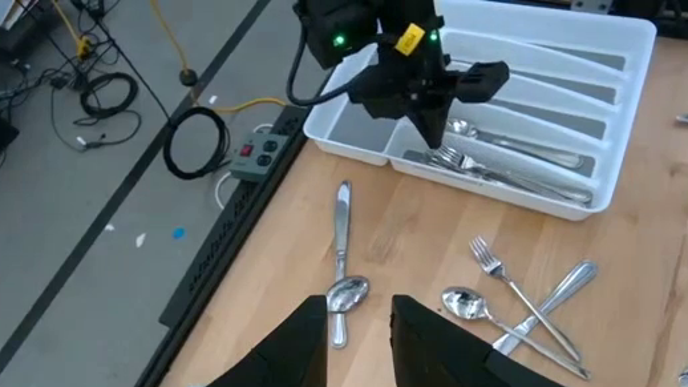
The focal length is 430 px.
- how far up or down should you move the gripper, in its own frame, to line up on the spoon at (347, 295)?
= 7.3 inches down
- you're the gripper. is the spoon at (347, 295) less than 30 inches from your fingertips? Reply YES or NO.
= YES
